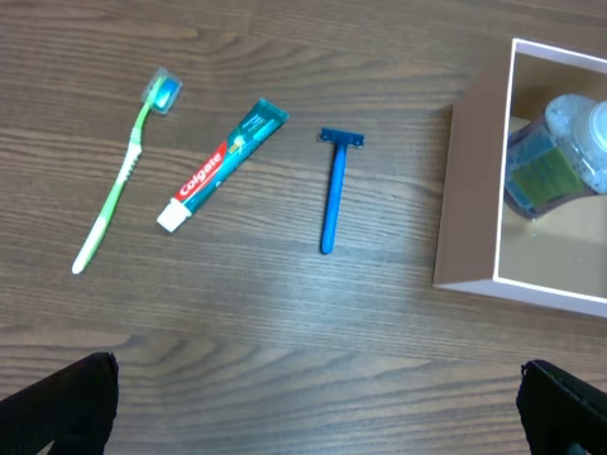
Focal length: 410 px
Moving the gripper left: does that take it toward the bottle? (Y/N)
Answer: N
Does pushing the gripper 13 inches ahead make its fingertips overshoot the bottle? (Y/N)
Answer: Y
